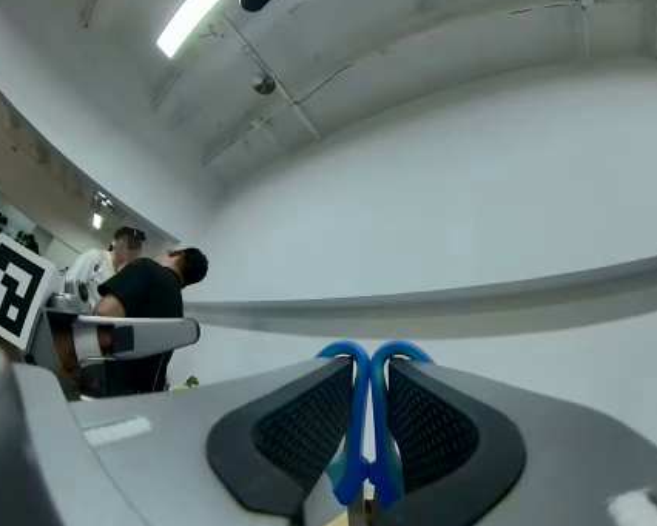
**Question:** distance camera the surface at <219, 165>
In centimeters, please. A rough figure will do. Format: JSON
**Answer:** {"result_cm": 265}

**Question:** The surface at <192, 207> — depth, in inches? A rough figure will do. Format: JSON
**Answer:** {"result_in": 104}

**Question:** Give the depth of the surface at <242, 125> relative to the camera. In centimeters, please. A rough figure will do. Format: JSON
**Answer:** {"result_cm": 222}

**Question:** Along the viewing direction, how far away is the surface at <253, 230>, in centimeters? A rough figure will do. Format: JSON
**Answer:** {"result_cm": 185}

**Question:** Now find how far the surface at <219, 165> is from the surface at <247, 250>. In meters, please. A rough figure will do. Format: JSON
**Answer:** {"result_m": 1.58}

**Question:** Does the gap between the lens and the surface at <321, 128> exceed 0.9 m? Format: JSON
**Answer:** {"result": true}

